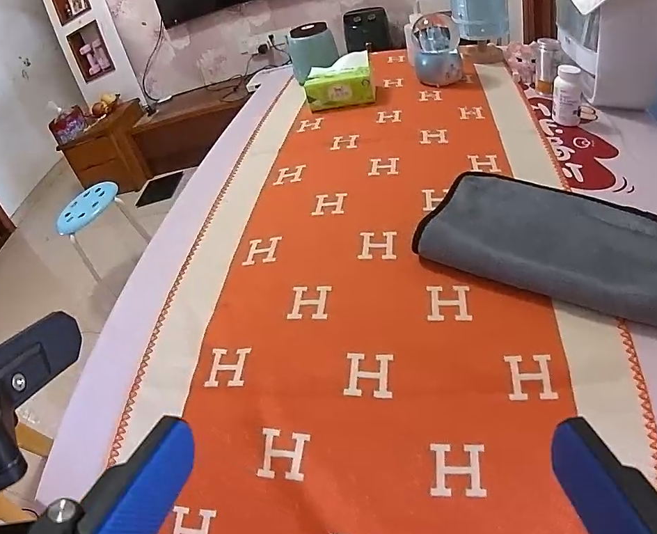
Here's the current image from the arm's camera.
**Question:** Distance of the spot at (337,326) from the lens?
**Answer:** 17.1in

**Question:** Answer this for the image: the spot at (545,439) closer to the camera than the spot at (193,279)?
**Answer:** yes

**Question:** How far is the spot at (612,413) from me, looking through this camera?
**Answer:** 11.5in

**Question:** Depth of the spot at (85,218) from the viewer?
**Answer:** 55.8in

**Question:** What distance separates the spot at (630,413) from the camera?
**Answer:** 11.3in

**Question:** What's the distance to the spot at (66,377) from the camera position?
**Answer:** 61.6in

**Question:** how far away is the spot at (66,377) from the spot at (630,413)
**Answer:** 76.4in

